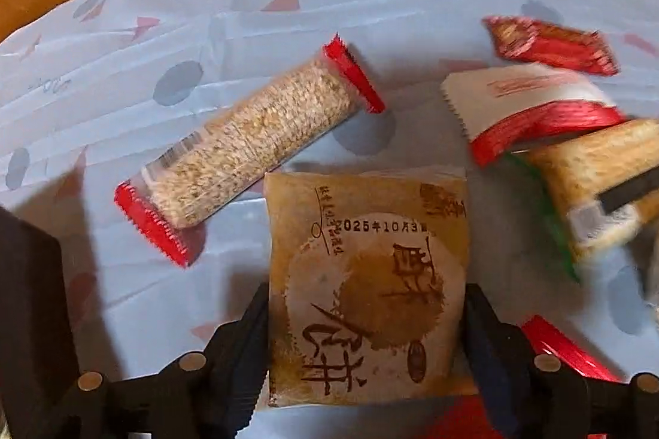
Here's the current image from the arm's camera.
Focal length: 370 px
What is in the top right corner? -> It is a small, shiny red wrapped packet.
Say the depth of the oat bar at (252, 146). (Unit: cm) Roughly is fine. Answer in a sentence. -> From the lens, the oat bar at (252, 146) is about 13 centimeters away.
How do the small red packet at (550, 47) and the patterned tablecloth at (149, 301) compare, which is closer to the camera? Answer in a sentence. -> Of the small red packet at (550, 47) and the patterned tablecloth at (149, 301), the one in front from the camera's view is the patterned tablecloth.
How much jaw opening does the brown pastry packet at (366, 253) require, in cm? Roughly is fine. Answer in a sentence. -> The brown pastry packet at (366, 253) is approximately 6 centimeters in width.
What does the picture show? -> A black gripper is around a brown packet with Chinese writing, with other wrapped snacks lying on a pale patterned cloth.
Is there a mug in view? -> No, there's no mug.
